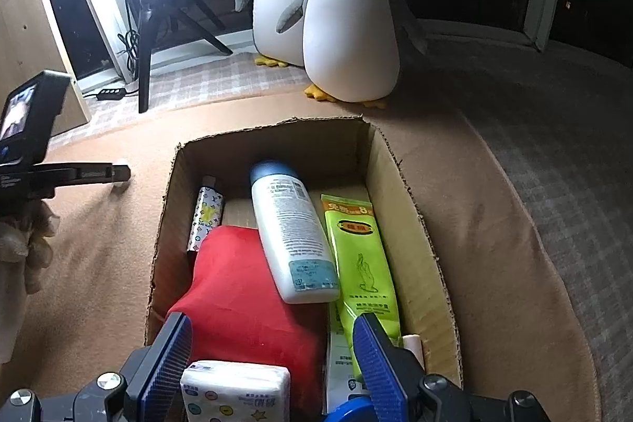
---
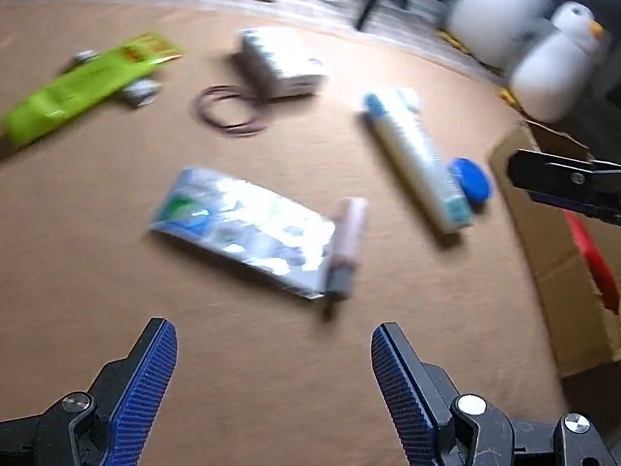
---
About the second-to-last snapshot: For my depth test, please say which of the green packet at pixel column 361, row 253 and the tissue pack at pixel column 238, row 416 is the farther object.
green packet
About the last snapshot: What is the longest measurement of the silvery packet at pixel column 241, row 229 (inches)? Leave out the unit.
4.4
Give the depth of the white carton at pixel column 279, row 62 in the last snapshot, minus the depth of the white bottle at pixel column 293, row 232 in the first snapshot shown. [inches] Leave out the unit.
3.9
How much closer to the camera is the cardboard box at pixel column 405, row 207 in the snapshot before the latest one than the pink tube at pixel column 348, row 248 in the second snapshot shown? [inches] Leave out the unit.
1.3
